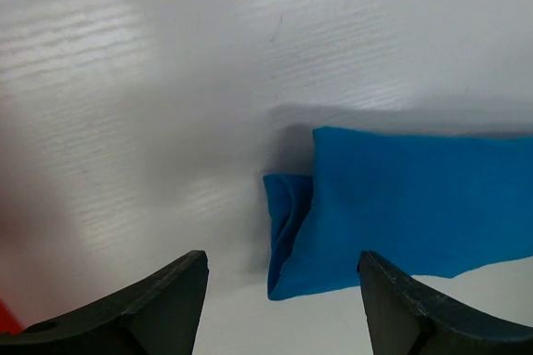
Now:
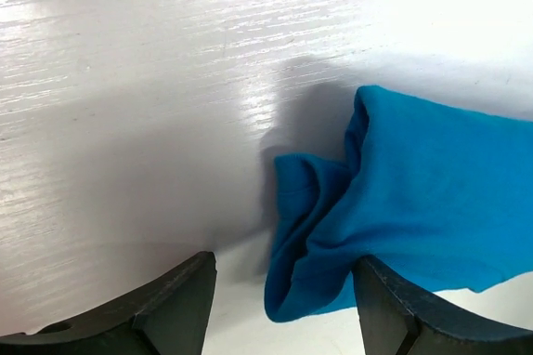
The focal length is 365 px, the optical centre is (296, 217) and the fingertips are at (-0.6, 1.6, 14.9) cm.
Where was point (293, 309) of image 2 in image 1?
[288, 290]
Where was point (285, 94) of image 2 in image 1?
[268, 132]
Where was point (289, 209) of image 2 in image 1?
[275, 211]
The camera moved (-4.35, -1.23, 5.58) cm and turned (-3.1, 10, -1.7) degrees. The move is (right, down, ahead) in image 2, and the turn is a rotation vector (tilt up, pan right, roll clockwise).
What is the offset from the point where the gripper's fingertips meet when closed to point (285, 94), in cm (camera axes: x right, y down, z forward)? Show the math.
In image 1: (268, 132)
Lens distortion: small
With the camera's turn undone = (268, 132) rotated by (3.1, -10, 1.7) degrees = (204, 106)
Disparity in x = 204 - 285 = -81 px
Pixels from centre = 204 - 296 = -92 px
Depth = (focal length * move right - pixels from centre * move ahead) / disparity = (365 * (-4.35) - (-92) * 5.58) / (-81) = (-1587.75 - (-513.36)) / (-81) = -1074.39 / (-81) = 13.3 cm
Right of the camera = (x - centre x) * depth / focal length = (285 - 296) * 13.3 / 365 = -0.4 cm
Down from the camera = (y - centre y) * depth / focal length = (94 - 217) * 13.3 / 365 = -4.5 cm
Offset = (right, down, depth) - fingertips = (-0.4, -4.5, 13.3) - (-0.6, 1.6, 14.9) = (0.2, -6.1, -1.6) cm
If I closed now, would that point be between the fingertips? no
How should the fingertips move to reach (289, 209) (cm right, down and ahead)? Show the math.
In image 1: (275, 211)
Lens distortion: small
With the camera's turn undone = (275, 211) rotated by (3.1, -10, 1.7) degrees = (210, 189)
Disparity in x = 210 - 289 = -79 px
Pixels from centre = 210 - 296 = -86 px
Depth = (focal length * move right - pixels from centre * move ahead) / disparity = (365 * (-4.35) - (-86) * 5.58) / (-79) = (-1587.75 - (-479.88)) / (-79) = -1107.87 / (-79) = 14.0 cm
Right of the camera = (x - centre x) * depth / focal length = (289 - 296) * 14.0 / 365 = -0.3 cm
Down from the camera = (y - centre y) * depth / focal length = (209 - 217) * 14.0 / 365 = -0.3 cm
Offset = (right, down, depth) - fingertips = (-0.3, -0.3, 14.0) - (-0.6, 1.6, 14.9) = (0.3, -1.9, -0.9) cm
If I closed now, would that point be between the fingertips? no
